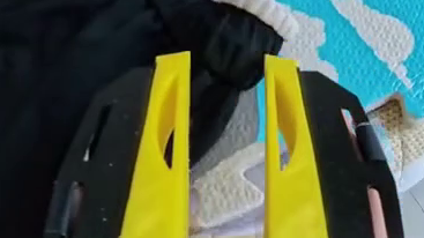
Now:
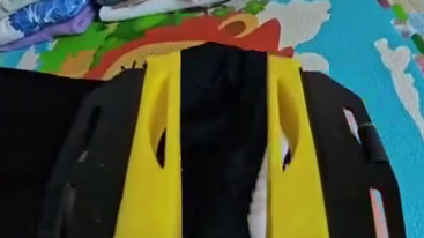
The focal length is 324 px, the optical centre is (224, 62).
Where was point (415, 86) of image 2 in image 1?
out of view
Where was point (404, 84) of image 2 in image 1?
out of view
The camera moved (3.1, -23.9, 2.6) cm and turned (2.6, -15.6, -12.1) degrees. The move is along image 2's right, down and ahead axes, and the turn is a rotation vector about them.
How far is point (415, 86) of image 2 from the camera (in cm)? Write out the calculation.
In image 1: out of view, so can't triangulate
Depth by eye ≈ 45.3 cm
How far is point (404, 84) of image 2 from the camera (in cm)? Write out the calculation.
In image 1: out of view, so can't triangulate
Depth by eye ≈ 46.1 cm
